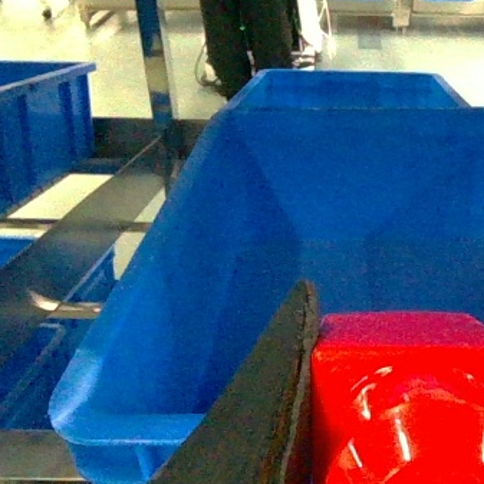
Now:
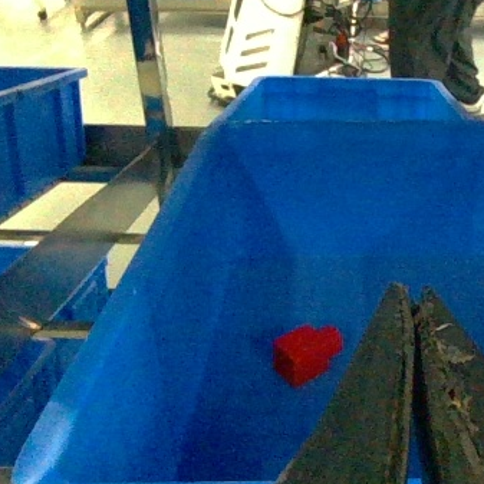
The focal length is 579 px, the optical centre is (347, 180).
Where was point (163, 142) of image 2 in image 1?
[169, 135]
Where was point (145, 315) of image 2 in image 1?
[161, 280]
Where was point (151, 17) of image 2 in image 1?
[158, 13]
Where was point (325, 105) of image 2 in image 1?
[328, 98]
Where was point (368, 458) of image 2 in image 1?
on the gripper
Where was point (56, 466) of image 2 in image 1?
[88, 401]
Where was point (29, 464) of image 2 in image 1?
[63, 400]
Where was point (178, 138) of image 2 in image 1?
[183, 131]
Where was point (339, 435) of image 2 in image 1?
on the gripper
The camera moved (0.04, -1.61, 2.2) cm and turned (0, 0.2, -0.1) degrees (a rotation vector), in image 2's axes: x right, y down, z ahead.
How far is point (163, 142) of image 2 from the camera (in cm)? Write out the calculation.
In image 1: (169, 135)
Lens distortion: small
Without the rotation = (169, 135) rotated by (0, -0.2, 0.1) degrees = (167, 135)
Shift in y = 135 − 142 = -7 px, too small to triangulate
Estimated depth ≈ 103.7 cm
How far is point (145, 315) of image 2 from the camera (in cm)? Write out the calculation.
In image 1: (161, 280)
Lens distortion: small
Without the rotation = (161, 280) rotated by (0, -0.2, 0.1) degrees = (159, 280)
Shift in y = 280 − 315 = -35 px
Pixels from centre = 280 − 180 = 100 px
Depth = (focal length × move down − pixels from centre × move ahead) / shift = (579 × (-1.61) − 100 × 2.2) / (-35) = (-932.19 − 220) / (-35) = -1152.19 / (-35) = 32.9 cm
